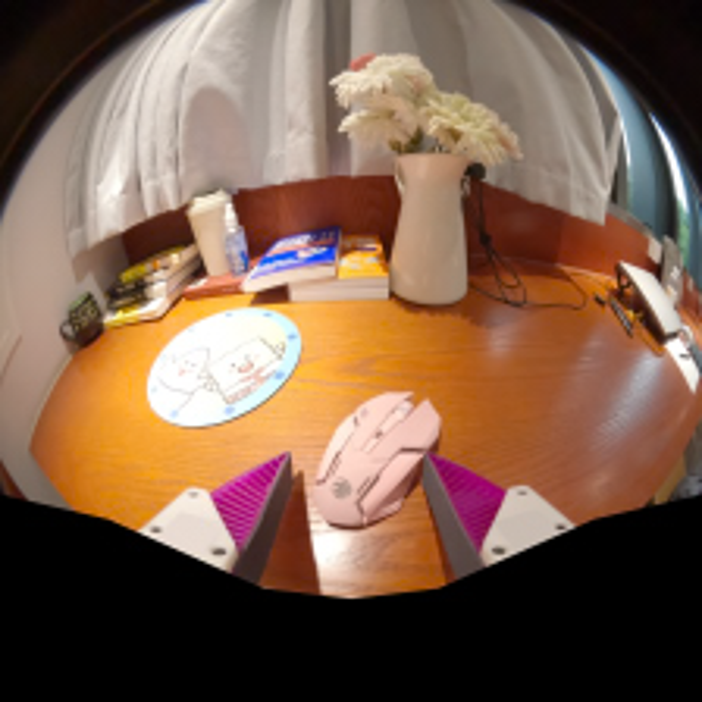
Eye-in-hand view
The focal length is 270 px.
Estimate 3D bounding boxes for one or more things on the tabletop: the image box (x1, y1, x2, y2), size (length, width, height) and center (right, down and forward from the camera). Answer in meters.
1. pink computer mouse: [310, 392, 442, 526]; [0.114, 0.062, 0.040]; [0.021, 0.078, 0.187] m

